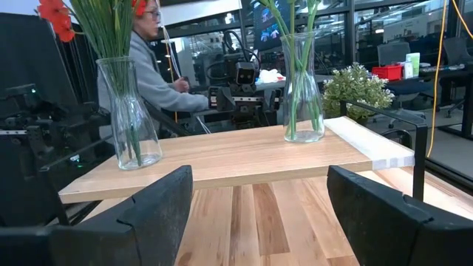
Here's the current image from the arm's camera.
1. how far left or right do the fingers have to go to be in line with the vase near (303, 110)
7.4 centimetres to the right
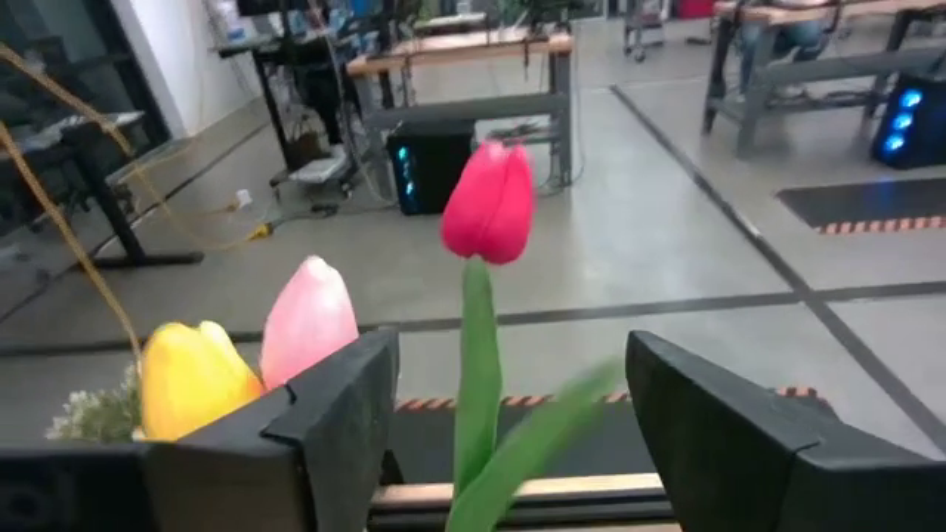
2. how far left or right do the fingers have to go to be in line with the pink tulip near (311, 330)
6.2 centimetres to the left
